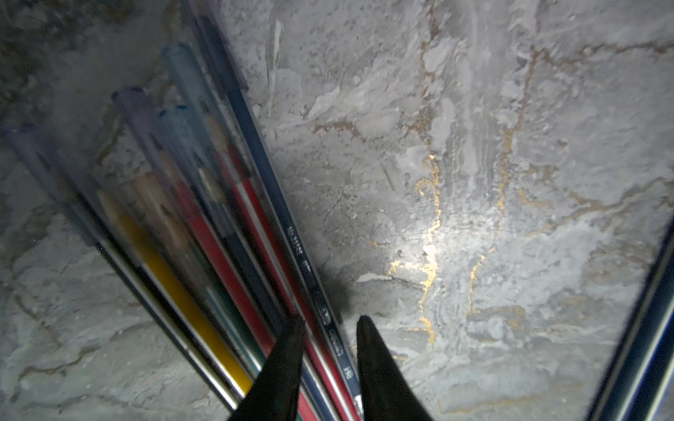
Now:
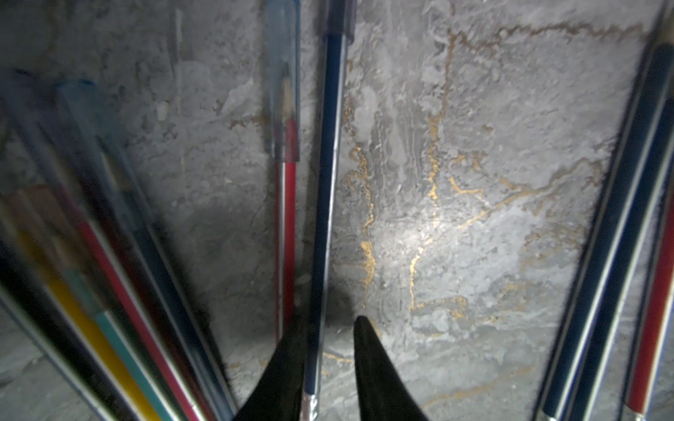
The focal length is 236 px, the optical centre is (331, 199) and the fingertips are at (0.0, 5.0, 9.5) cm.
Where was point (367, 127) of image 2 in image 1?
[442, 137]
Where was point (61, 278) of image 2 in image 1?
[166, 257]
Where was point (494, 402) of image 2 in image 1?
[542, 413]
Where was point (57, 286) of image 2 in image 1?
[155, 264]
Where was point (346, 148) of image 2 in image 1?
[420, 155]
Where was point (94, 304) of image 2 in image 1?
[199, 281]
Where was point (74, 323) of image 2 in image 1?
[169, 297]
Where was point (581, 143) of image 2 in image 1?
[658, 162]
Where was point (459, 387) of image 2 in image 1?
[508, 395]
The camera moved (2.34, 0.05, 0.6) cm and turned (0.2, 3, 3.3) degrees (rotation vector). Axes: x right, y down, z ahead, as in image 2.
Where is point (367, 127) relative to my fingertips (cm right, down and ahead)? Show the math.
In image 1: (442, 137)
Lens distortion: small
Corrected for the turn = (442, 137) rotated by (-0.2, -3, -3.3) degrees = (424, 133)
Shift in x = 424 − 367 = 57 px
Pixels from centre = 424 − 331 = 93 px
Depth = (focal length × move right − pixels from centre × move ahead) ÷ shift = (236 × 2.34 − 93 × 0.6) ÷ 57 = (552.24 − 55.8) ÷ 57 = 496.44 ÷ 57 = 8.7 cm
Right of the camera ≈ 1.3 cm
Down from the camera ≈ -2.5 cm
From the fingertips = (right, down, depth) − fingertips = (1.3, -2.5, 8.7) − (0.0, 5.0, 9.5) = (1.3, -7.5, -0.8) cm
Would the fingertips close on that exact spot? no
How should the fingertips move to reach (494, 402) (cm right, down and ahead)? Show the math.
In image 1: (542, 413)
Lens distortion: small
Corrected for the turn = (542, 413) rotated by (-0.2, -3, -3.3) degrees = (533, 393)
Shift in x = 533 − 494 = 39 px
Pixels from centre = 533 − 331 = 202 px
Depth = (focal length × move right − pixels from centre × move ahead) ÷ shift = (236 × 2.34 − 202 × 0.6) ÷ 39 = (552.24 − 121.2) ÷ 39 = 431.04 ÷ 39 = 11.1 cm
Right of the camera ≈ 7.7 cm
Down from the camera ≈ 9.0 cm
From the fingertips = (right, down, depth) − fingertips = (7.7, 9.0, 11.1) − (0.0, 5.0, 9.5) = (7.7, 4.0, 1.6) cm
Would the fingertips close on that exact spot? no
